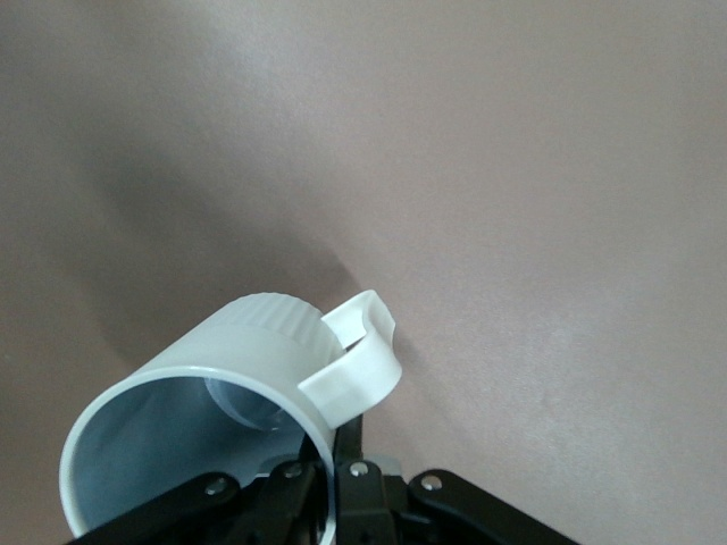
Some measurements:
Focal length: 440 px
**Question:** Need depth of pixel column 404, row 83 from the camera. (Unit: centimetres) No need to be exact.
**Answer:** 24 cm

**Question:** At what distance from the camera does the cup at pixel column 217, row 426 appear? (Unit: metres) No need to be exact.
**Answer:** 0.20 m

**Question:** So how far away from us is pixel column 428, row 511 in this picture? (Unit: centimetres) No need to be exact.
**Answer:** 10 cm

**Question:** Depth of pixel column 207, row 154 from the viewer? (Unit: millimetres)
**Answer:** 238 mm

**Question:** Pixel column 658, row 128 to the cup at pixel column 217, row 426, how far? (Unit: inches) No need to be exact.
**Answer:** 11 in

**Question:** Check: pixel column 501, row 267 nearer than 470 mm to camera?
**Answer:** Yes

